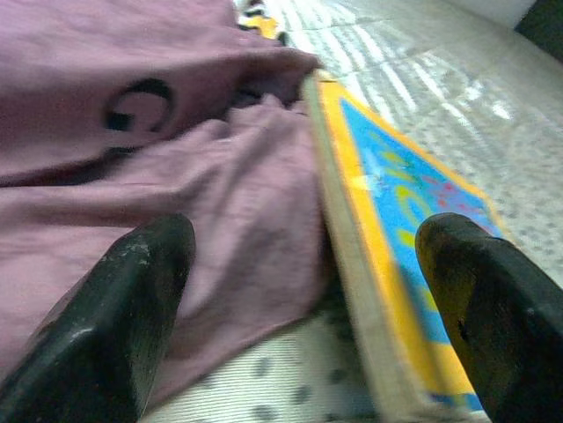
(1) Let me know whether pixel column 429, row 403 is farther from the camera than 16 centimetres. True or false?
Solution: False
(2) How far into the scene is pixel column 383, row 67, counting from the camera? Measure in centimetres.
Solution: 44.8 centimetres
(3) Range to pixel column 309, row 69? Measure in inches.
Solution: 7.1 inches
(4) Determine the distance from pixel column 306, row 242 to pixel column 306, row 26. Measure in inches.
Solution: 15.6 inches
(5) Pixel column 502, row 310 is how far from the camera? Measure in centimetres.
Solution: 6.3 centimetres
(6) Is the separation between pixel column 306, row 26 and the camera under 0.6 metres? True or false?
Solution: True
